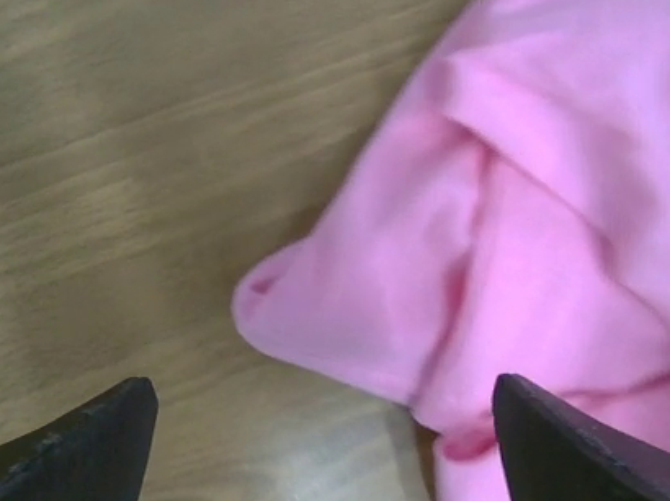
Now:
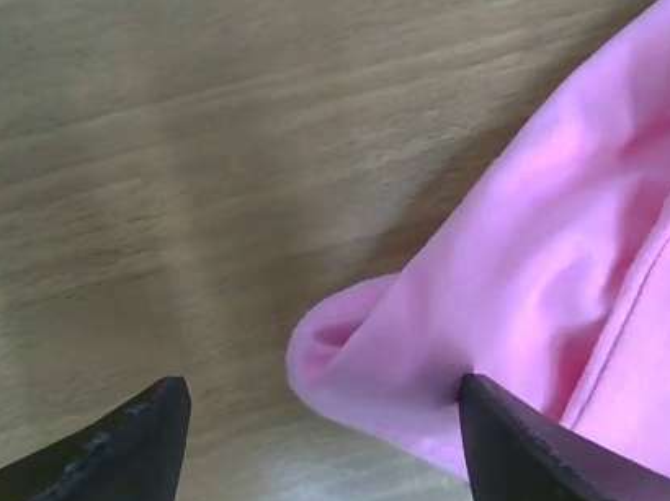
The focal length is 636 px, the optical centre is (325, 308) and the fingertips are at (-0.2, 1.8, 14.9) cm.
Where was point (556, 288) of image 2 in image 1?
[435, 227]
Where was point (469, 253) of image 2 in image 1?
[365, 206]
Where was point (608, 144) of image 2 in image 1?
[463, 110]
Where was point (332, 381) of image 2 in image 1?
[272, 325]
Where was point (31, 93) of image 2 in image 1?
[42, 122]
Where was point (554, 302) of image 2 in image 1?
[436, 239]
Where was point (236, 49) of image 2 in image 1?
[194, 73]
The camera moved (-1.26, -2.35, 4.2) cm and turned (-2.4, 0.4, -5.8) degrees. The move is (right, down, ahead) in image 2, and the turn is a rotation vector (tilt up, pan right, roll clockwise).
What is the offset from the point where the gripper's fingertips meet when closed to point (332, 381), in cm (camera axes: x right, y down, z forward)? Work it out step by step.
Same point in image 1: (272, 325)
Lens distortion: small
Without the rotation = (272, 325) rotated by (2.4, -0.4, 5.8) degrees = (267, 293)
Disparity in y = 293 - 381 = -88 px
Pixels from centre = 293 - 308 = -15 px
Depth = (focal length * move down - pixels from centre * move ahead) / disparity = (636 * (-2.35) - (-15) * 4.2) / (-88) = (-1494.6 - (-63)) / (-88) = -1431.6 / (-88) = 16.3 cm
Right of the camera = (x - centre x) * depth / focal length = (332 - 325) * 16.3 / 636 = 0.2 cm
Down from the camera = (y - centre y) * depth / focal length = (381 - 308) * 16.3 / 636 = 1.9 cm
From the fingertips = (right, down, depth) - fingertips = (0.2, 1.9, 16.3) - (-0.2, 1.8, 14.9) = (0.4, 0.1, 1.4) cm
Would the fingertips close on that exact spot? maybe
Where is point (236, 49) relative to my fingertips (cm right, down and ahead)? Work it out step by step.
Same point in image 1: (194, 73)
Lens distortion: small
Without the rotation = (194, 73) rotated by (2.4, -0.4, 5.8) degrees = (213, 29)
Disparity in x = 213 - 236 = -23 px
Pixels from centre = 213 - 325 = -112 px
Depth = (focal length * move right - pixels from centre * move ahead) / disparity = (636 * (-1.26) - (-112) * 4.2) / (-23) = (-801.36 - (-470.4)) / (-23) = -330.96 / (-23) = 14.4 cm
Right of the camera = (x - centre x) * depth / focal length = (236 - 325) * 14.4 / 636 = -2.0 cm
Down from the camera = (y - centre y) * depth / focal length = (49 - 308) * 14.4 / 636 = -5.9 cm
From the fingertips = (right, down, depth) - fingertips = (-2.0, -5.9, 14.4) - (-0.2, 1.8, 14.9) = (-1.8, -7.7, -0.5) cm
Would the fingertips close on that exact spot? no
